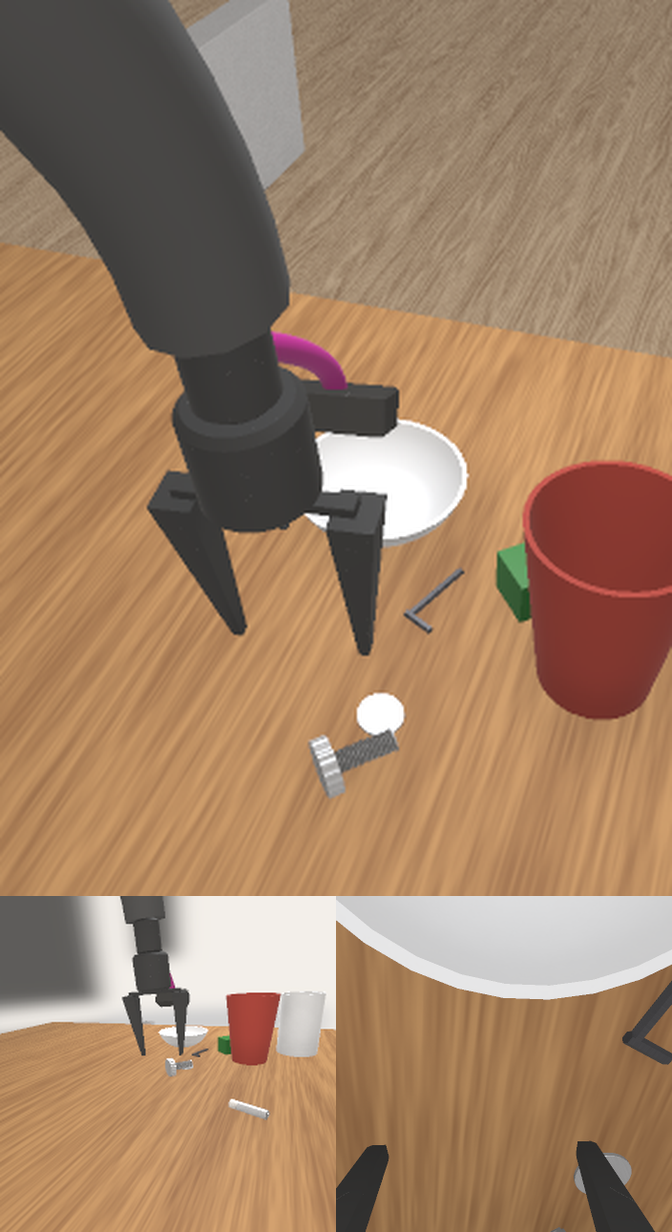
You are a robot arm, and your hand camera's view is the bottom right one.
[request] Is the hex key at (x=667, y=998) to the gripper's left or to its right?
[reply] right
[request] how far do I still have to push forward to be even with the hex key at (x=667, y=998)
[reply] approximately 0.011 metres
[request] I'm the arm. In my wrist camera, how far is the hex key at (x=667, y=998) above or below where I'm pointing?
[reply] up by 0.053 metres
